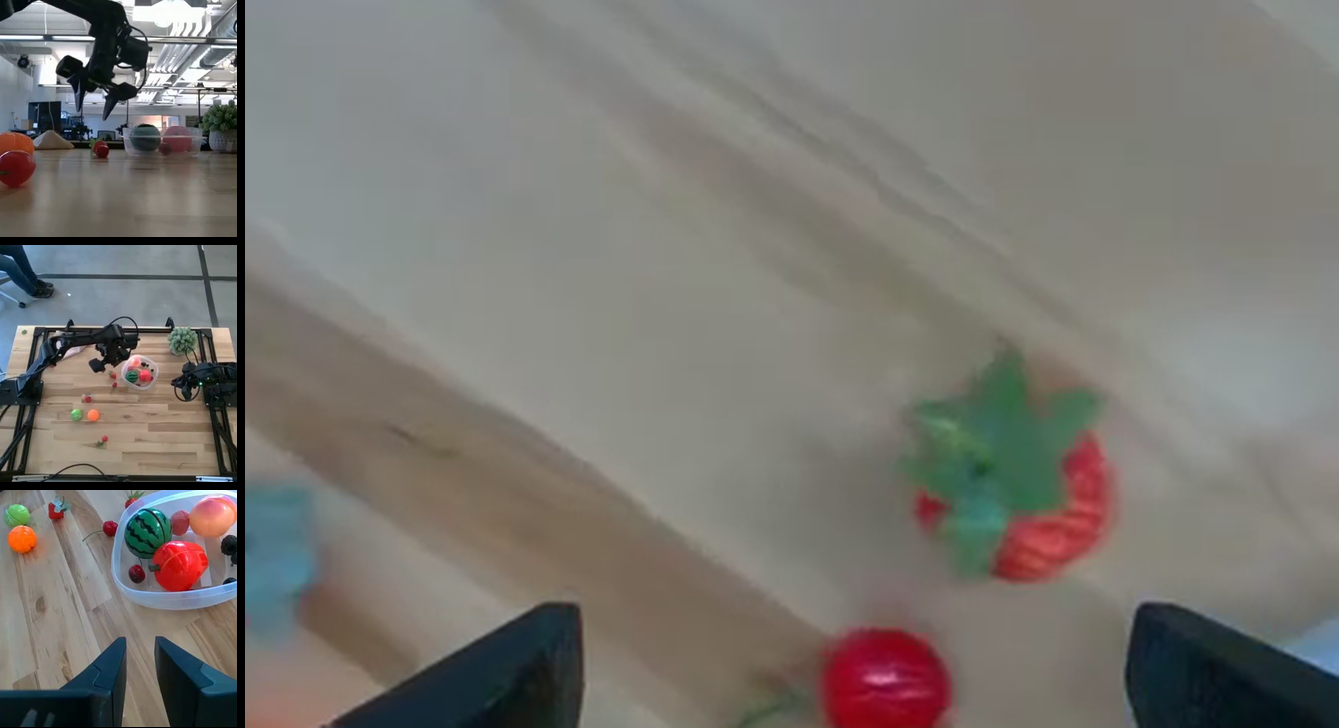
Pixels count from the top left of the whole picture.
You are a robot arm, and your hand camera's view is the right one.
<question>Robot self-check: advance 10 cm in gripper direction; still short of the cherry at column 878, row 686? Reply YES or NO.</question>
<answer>NO</answer>
